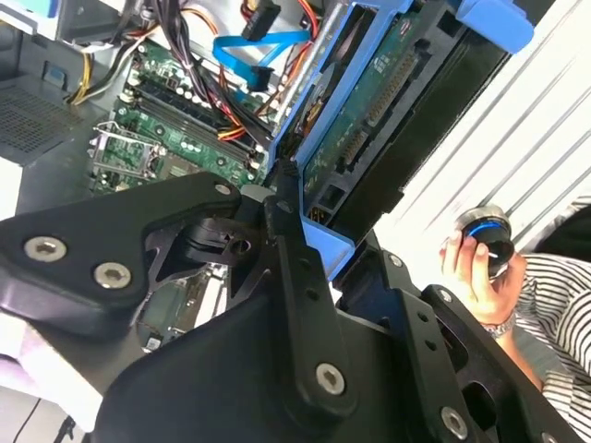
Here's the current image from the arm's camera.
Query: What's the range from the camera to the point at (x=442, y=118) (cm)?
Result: 10.5
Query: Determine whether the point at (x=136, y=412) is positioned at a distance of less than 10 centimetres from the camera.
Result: yep
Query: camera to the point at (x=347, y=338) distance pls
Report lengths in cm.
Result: 8.3
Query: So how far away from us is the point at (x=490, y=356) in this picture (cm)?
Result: 9.6
